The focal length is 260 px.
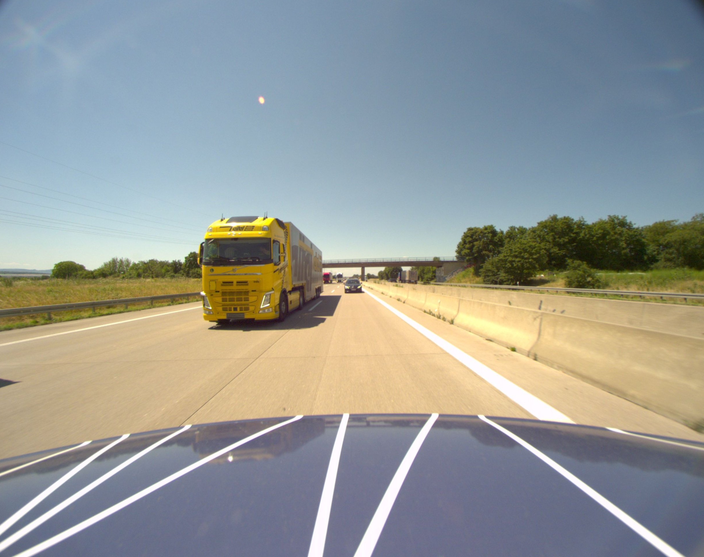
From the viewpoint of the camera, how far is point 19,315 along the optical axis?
10126 millimetres

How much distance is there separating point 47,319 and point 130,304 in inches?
168

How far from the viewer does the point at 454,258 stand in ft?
231

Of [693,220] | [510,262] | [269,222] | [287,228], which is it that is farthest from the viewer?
[693,220]

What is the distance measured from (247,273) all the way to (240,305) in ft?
3.54

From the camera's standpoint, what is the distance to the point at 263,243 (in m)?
8.74

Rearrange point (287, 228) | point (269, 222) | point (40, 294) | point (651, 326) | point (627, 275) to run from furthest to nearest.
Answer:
point (627, 275)
point (40, 294)
point (287, 228)
point (269, 222)
point (651, 326)

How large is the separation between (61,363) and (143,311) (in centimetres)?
1197

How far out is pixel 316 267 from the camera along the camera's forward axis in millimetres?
19715

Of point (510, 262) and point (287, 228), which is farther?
point (510, 262)

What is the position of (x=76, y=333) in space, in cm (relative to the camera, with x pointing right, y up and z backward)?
(-978, -195, -905)

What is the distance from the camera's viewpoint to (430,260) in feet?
238

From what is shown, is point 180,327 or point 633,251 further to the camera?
point 633,251

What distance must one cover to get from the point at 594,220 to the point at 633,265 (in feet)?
37.8

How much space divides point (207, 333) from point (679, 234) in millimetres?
75687

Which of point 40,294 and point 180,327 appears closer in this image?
point 180,327

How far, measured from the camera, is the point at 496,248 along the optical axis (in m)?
60.0

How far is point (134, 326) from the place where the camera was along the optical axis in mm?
10214

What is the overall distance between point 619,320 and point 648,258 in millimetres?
73818

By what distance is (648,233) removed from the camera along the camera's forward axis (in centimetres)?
5692

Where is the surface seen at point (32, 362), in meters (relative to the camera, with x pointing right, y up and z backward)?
(-7.11, -1.88, -5.66)

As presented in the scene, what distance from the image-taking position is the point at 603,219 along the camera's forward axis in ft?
186

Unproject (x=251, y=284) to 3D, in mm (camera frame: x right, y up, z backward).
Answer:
(-3272, -191, -8446)
